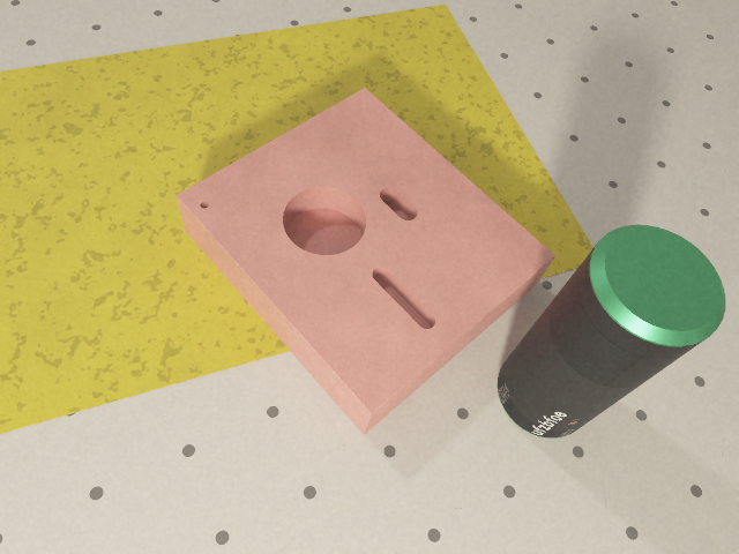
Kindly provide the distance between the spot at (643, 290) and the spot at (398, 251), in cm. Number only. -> 14
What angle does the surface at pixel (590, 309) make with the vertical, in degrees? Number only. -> 0
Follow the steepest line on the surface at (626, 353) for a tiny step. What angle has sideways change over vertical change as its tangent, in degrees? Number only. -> 0
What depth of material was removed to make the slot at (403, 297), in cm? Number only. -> 1
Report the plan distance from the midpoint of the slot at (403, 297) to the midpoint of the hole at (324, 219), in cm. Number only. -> 6
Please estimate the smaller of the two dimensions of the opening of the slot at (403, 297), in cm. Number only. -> 1
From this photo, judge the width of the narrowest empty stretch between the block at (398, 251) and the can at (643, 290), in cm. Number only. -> 2
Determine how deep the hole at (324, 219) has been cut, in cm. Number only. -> 2
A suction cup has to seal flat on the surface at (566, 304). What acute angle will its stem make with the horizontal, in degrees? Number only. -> 0
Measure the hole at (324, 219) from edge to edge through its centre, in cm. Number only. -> 5
